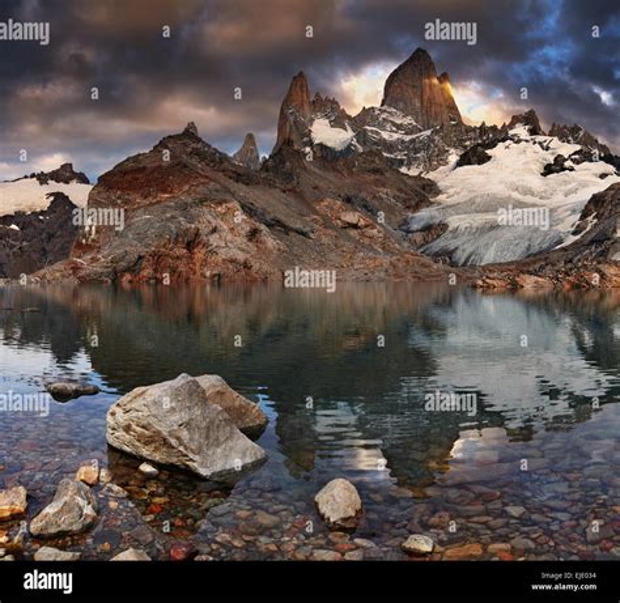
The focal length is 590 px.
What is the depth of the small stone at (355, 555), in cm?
1089.1
